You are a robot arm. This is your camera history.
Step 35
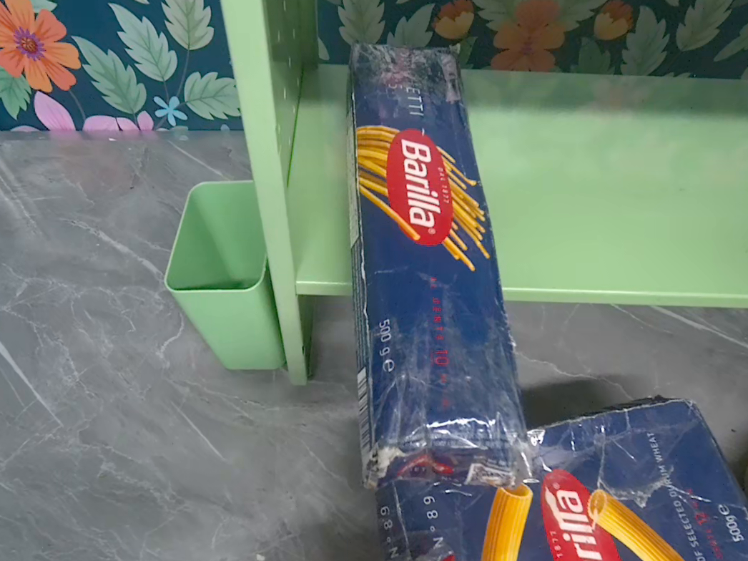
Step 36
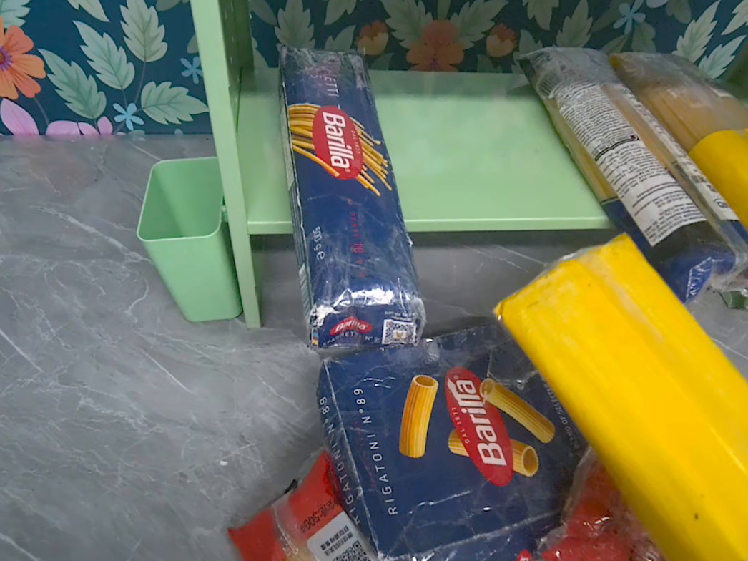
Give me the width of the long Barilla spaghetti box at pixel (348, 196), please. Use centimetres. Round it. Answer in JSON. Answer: {"result_cm": 7}
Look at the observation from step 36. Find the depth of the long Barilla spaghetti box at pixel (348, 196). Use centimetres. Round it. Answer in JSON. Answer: {"result_cm": 29}
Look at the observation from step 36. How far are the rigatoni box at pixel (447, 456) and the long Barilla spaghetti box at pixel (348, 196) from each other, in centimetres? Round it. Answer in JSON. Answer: {"result_cm": 17}
